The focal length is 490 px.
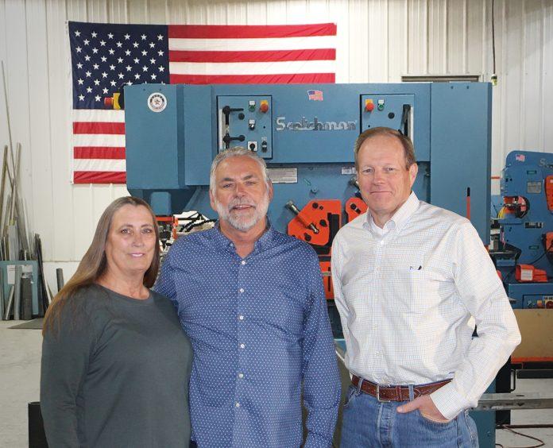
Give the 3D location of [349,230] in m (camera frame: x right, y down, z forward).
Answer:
(0.25, 0.02, 1.68)

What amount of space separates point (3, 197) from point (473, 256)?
282 inches

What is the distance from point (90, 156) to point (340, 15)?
4.02m

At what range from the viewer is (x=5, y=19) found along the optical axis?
697 cm

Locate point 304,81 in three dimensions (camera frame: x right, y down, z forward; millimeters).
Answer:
(386, -1951, 6703)

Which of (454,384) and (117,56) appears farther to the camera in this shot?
(117,56)

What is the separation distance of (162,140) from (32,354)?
358 cm

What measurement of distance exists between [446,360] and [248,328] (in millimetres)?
592

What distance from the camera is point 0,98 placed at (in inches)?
277

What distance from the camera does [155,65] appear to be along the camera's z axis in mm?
6684

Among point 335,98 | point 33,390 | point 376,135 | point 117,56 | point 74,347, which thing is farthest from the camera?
point 117,56

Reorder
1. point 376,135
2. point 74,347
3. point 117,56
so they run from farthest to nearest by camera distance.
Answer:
point 117,56
point 376,135
point 74,347

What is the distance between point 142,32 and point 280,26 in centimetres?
189

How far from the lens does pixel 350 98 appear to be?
2912mm

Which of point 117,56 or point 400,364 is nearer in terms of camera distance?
point 400,364

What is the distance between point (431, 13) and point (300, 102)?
498 cm

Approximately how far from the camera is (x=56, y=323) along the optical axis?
4.33 feet

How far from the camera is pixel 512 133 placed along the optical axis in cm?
703

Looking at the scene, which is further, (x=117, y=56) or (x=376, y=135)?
(x=117, y=56)

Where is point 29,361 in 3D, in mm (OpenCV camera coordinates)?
(-2537, 1405, 5023)

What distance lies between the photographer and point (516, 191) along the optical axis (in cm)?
518

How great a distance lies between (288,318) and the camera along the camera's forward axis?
1512 mm

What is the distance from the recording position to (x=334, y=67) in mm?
6738
